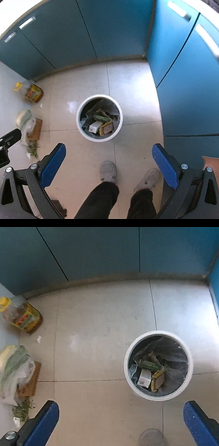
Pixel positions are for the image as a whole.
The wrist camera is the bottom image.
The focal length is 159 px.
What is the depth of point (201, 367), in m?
0.753
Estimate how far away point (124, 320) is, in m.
0.850
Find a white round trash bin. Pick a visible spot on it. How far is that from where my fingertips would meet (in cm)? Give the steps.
Where the fingertips would meet: at (118, 397), depth ~ 13.1 cm
White round trash bin: at (186, 351), depth ~ 52.0 cm
Ahead = object depth - fingertip depth = 52.0 - 13.1 = 38.9 cm
Right of the fingertips ~ 23.7 cm
Down from the fingertips ~ -5.0 cm
Distance = sqrt(ahead**2 + right**2 + down**2) = sqrt(38.9**2 + 23.7**2 + (-5.0)**2) = 45.8 cm
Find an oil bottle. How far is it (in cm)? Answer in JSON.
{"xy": [21, 315], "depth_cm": 72.6}
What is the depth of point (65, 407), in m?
0.791
